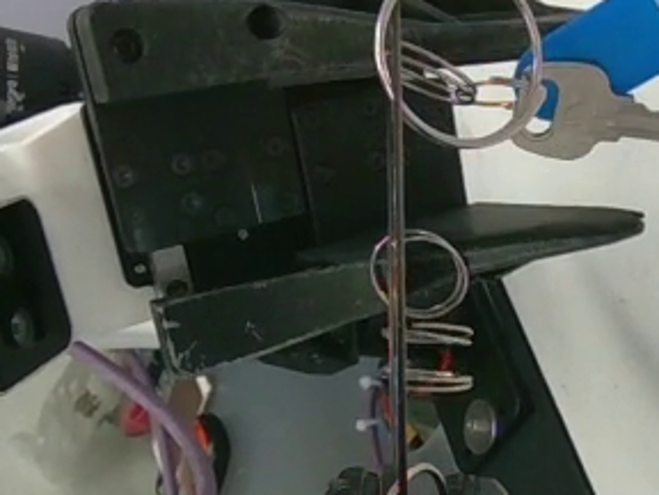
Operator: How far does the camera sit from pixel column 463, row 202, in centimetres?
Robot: 29.3 centimetres
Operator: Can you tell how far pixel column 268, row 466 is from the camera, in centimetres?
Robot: 82.3 centimetres
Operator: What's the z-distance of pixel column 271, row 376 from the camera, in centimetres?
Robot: 83.7 centimetres
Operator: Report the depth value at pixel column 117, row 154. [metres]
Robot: 0.254 metres
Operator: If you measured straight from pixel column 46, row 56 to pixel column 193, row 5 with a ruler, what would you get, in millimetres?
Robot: 96 millimetres
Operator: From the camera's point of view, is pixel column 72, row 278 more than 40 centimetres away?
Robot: No
